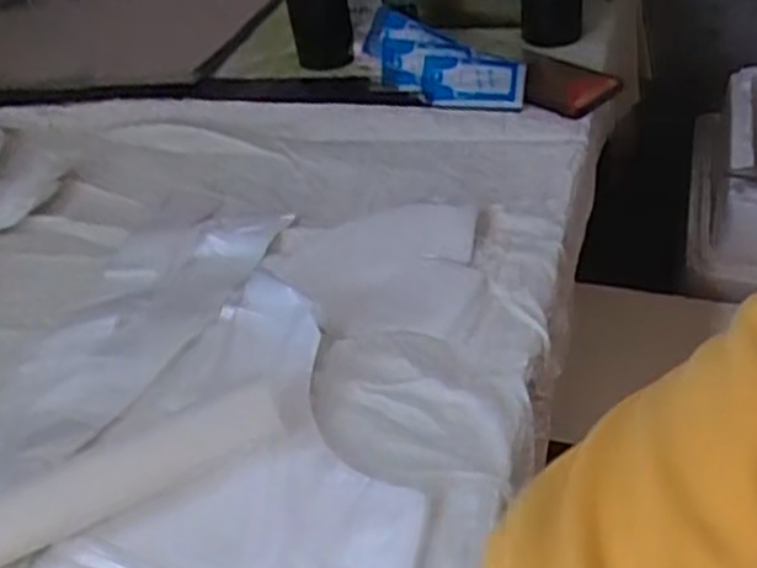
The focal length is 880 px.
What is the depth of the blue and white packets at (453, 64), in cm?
84.3
